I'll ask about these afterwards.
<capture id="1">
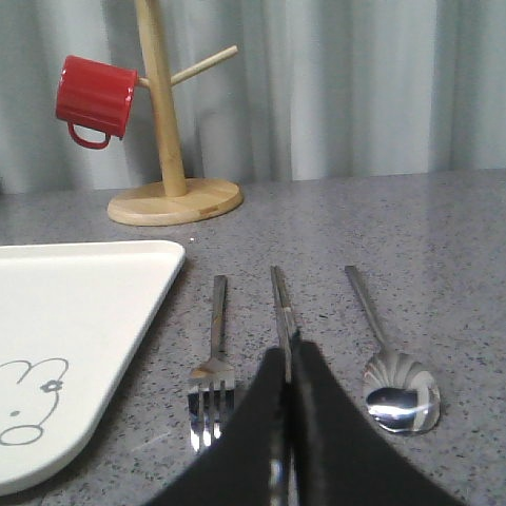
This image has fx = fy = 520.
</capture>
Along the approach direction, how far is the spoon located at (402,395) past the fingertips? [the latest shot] The spoon located at (402,395) is 111 mm ahead.
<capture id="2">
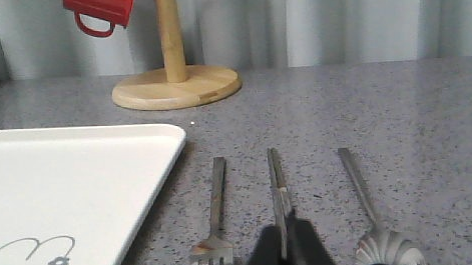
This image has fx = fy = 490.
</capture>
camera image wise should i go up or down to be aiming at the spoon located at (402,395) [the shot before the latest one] Shift down.
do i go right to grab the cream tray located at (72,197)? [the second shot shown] no
